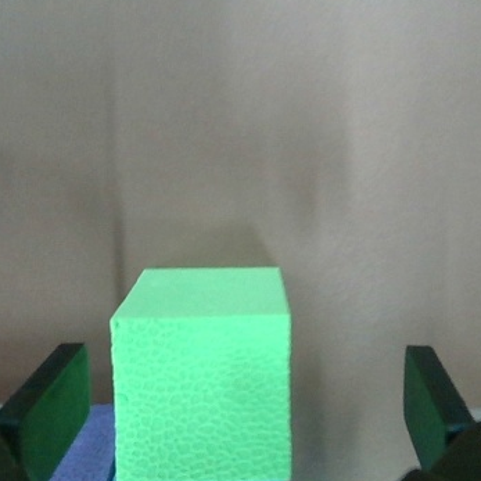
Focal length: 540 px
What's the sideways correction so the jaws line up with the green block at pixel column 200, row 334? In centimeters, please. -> Left 1.4 centimeters
